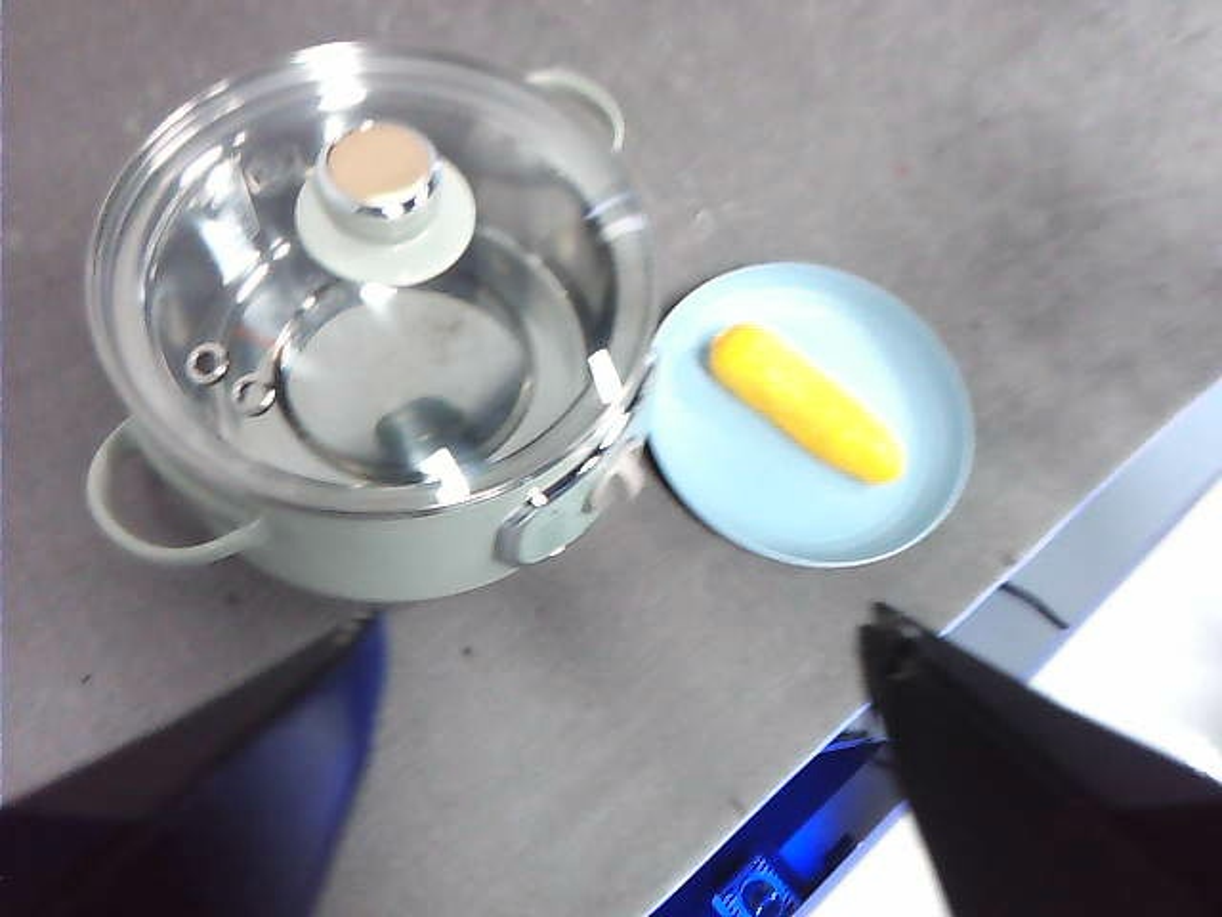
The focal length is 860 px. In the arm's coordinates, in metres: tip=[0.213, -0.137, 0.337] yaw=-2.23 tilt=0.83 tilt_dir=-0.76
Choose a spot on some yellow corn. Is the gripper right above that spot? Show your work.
Yellow corn: pixel (753, 362)
Where the gripper would land: (555, 815)
Gap right in the image: about 0.106 m
Gap up in the image: about 0.243 m
Image right, in the arm's axes = (cos(yaw), sin(yaw)) = (cos(-2.23), sin(-2.23)) = (-0.612, -0.790)
Image up, in the arm's axes = (-sin(yaw), cos(yaw)) = (0.790, -0.612)
Move = gap right * image right + gap up * image up = 0.106 * (-0.612, -0.790) + 0.243 * (0.790, -0.612) = (0.127, -0.232) m
New position = tip + move = (0.213, -0.137) + (0.127, -0.232) = (0.340, -0.369) m
Distance to move = sqrt(0.127^2 + (-0.232)^2) = 0.264 m
Lined up (within 0.02 m)? 0.264 >= 0.02, so no
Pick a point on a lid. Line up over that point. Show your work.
Lid: pixel (405, 373)
Where the gripper would land: (555, 815)
Gap right in the image: about -0.089 m
Gap up in the image: about 0.214 m
Image right, in the arm's axes = (cos(yaw), sin(yaw)) = (cos(-2.23), sin(-2.23)) = (-0.612, -0.790)
Image up, in the arm's axes = (-sin(yaw), cos(yaw)) = (0.790, -0.612)
Move = gap right * image right + gap up * image up = -0.089 * (-0.612, -0.790) + 0.214 * (0.790, -0.612) = (0.224, -0.061) m
New position = tip + move = (0.213, -0.137) + (0.224, -0.061) = (0.437, -0.198) m
Distance to move = sqrt(0.224^2 + (-0.061)^2) = 0.232 m
Lined up before the move (within 0.02 m)? 0.232 >= 0.02, so no
